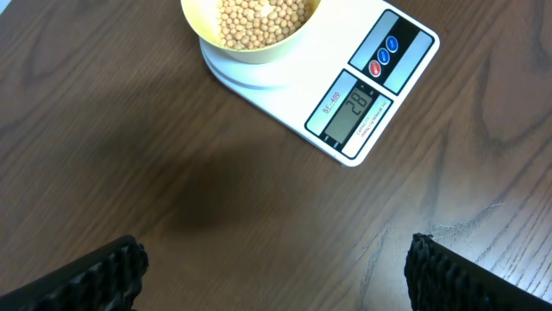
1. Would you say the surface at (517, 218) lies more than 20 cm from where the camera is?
yes
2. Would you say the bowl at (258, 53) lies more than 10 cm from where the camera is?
yes
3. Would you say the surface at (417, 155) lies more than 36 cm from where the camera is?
no
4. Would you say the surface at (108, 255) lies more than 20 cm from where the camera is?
no
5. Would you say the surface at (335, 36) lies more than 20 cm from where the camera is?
yes
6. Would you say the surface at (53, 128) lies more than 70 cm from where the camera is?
no
